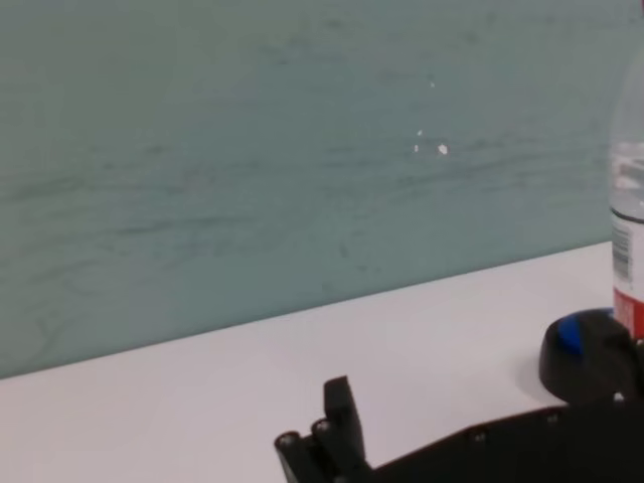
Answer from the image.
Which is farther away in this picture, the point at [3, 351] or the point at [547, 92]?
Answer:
Between the point at [3, 351] and the point at [547, 92], the one lying at greater depth is the point at [547, 92].
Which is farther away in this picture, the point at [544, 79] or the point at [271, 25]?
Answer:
Between the point at [544, 79] and the point at [271, 25], the one lying at greater depth is the point at [544, 79].
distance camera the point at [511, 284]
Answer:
From where the picture was taken, the point at [511, 284] is about 0.549 metres away.
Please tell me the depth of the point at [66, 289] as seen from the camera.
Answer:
The photo places the point at [66, 289] at a depth of 0.493 metres.
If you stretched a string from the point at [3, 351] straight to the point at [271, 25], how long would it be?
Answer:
The point at [3, 351] and the point at [271, 25] sit about 0.339 metres from each other.
